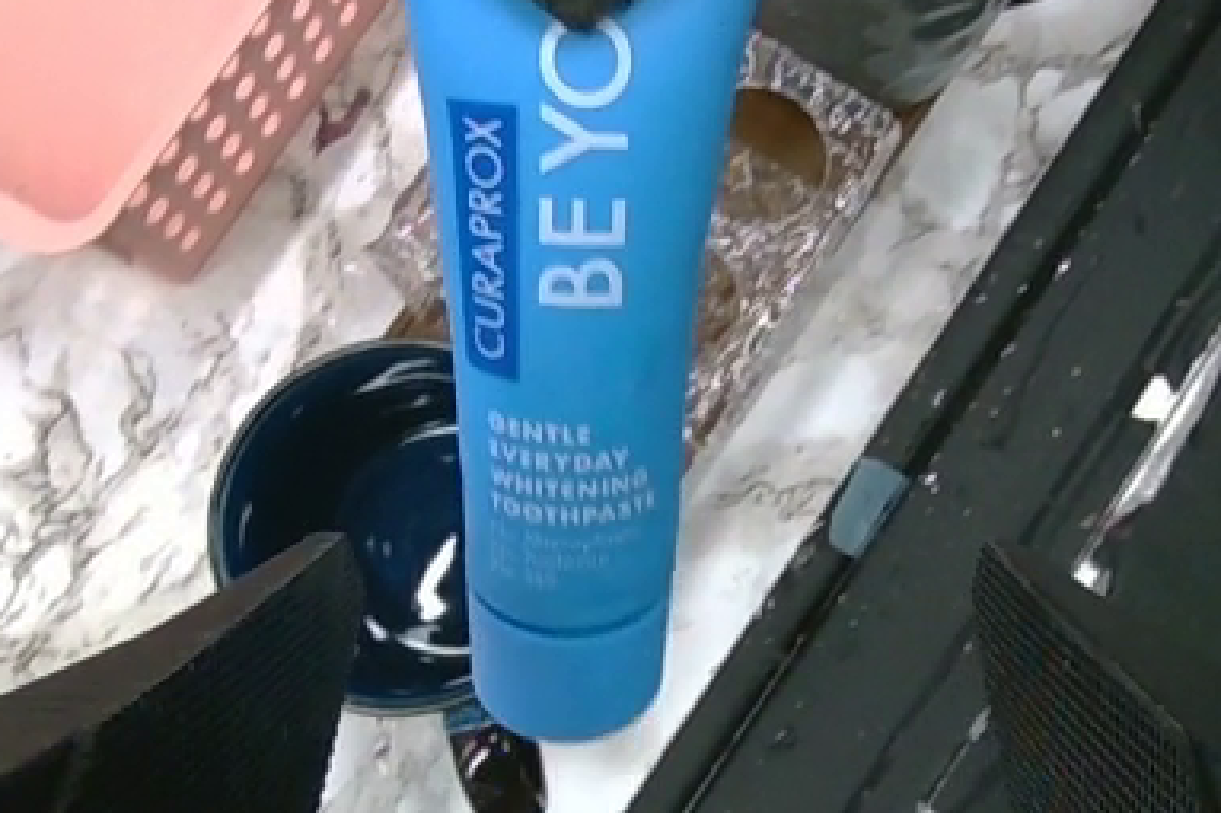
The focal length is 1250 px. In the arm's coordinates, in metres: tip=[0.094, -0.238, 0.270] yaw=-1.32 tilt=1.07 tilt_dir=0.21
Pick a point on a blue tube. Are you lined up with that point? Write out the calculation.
Blue tube: pixel (572, 138)
Going straight down, the gripper lands at: (662, 573)
Gap right in the picture ≈ -0.010 m
Gap up in the picture ≈ 0.043 m
Picture right, in the arm's axes = (cos(yaw), sin(yaw)) = (cos(-1.32), sin(-1.32)) = (0.248, -0.969)
Picture up, in the arm's axes = (-sin(yaw), cos(yaw)) = (0.969, 0.248)
Move = gap right × picture right + gap up × picture up = -0.010 × (0.248, -0.969) + 0.043 × (0.969, 0.248) = (0.039, 0.020) m
Target = tip + move = (0.094, -0.238) + (0.039, 0.020) = (0.133, -0.218) m
Length of the move = √(0.039² + 0.020²) = 0.044 m
Lined up (within 0.02 m)? 0.044 ≥ 0.02, so no
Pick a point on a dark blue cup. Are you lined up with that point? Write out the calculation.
Dark blue cup: pixel (345, 454)
Going straight down, the gripper lands at: (662, 573)
Gap right in the picture ≈ -0.083 m
Gap up in the picture ≈ 0.043 m
Picture right, in the arm's axes = (cos(yaw), sin(yaw)) = (cos(-1.32), sin(-1.32)) = (0.248, -0.969)
Picture up, in the arm's axes = (-sin(yaw), cos(yaw)) = (0.969, 0.248)
Move = gap right × picture right + gap up × picture up = -0.083 × (0.248, -0.969) + 0.043 × (0.969, 0.248) = (0.021, 0.091) m
Target = tip + move = (0.094, -0.238) + (0.021, 0.091) = (0.115, -0.147) m
Length of the move = √(0.021² + 0.091²) = 0.093 m
Lined up (within 0.02 m)? 0.093 ≥ 0.02, so no
